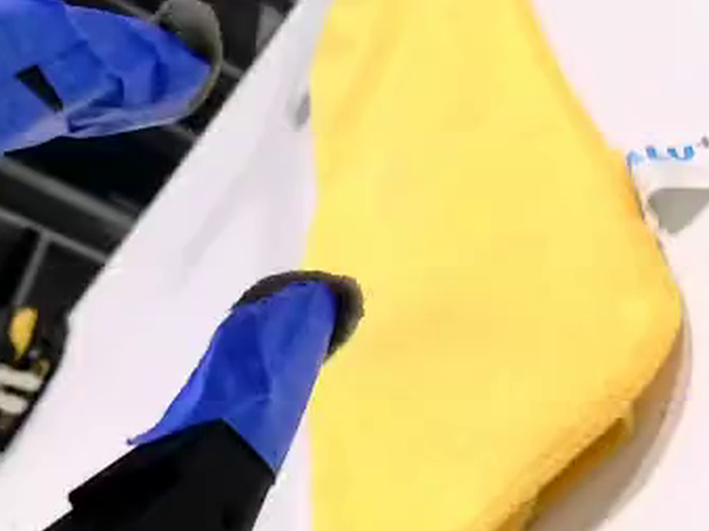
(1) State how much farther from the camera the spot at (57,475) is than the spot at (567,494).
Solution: 327 mm
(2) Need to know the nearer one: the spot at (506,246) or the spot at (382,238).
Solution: the spot at (506,246)
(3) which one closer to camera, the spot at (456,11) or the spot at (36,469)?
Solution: the spot at (456,11)
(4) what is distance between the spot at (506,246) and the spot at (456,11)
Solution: 118 mm
